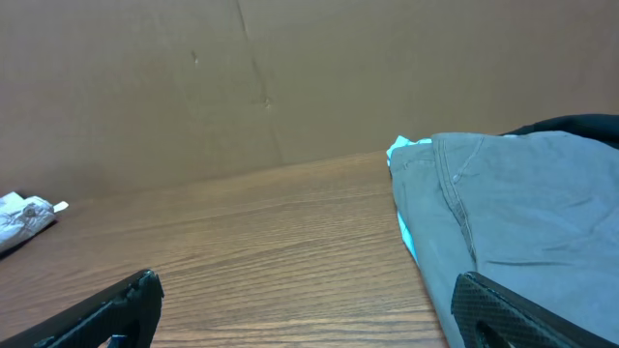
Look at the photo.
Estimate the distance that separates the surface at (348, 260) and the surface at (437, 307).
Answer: 4.7in
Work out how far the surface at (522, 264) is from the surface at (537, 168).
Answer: 7.5in
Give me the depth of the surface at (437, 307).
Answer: 10.2in
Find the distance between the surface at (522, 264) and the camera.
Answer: 9.7in
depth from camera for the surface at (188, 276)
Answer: 15.6in
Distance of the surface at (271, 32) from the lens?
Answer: 20.7in
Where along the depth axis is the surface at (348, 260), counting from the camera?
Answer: 14.3in
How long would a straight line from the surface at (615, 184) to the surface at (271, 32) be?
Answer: 19.9in
